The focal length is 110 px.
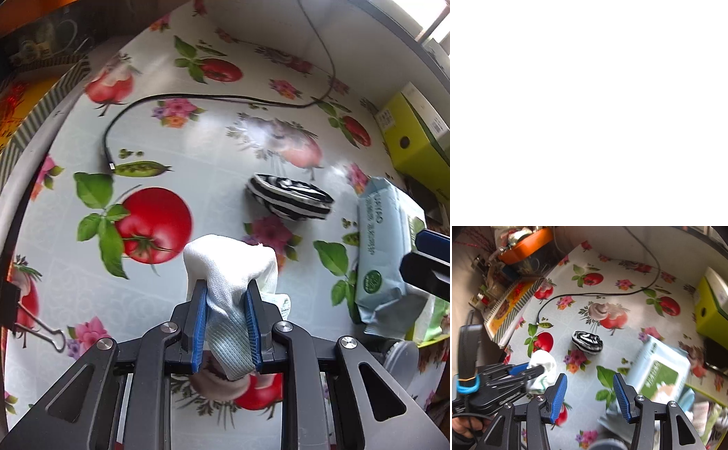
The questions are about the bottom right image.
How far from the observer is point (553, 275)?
1.065ft

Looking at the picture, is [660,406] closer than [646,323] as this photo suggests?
Yes

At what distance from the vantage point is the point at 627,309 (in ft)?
0.864

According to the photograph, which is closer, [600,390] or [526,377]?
[526,377]

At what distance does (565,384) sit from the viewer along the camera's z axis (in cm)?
10.7

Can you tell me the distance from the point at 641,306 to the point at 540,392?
295 millimetres

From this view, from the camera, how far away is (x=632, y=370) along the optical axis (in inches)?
6.61

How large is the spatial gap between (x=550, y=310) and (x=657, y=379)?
0.318 m

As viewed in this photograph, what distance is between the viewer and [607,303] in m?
0.282

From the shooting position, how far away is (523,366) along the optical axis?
185 mm

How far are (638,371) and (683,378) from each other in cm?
7.9

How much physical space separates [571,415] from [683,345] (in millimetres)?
289

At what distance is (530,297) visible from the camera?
0.390m

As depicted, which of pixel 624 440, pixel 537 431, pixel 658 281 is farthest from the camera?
pixel 658 281

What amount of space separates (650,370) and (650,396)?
36 millimetres

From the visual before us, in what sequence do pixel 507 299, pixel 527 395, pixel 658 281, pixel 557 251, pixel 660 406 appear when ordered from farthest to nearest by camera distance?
pixel 507 299 > pixel 557 251 > pixel 658 281 > pixel 527 395 > pixel 660 406

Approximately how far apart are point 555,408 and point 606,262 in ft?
1.507

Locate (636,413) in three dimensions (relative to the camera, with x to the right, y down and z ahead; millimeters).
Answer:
(32, 51, 61)

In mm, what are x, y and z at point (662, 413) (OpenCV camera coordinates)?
(54, 54, 56)

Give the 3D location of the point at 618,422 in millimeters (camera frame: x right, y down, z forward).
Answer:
(46, 132, 141)

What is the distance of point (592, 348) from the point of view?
0.200m

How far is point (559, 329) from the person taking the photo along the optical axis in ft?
0.929
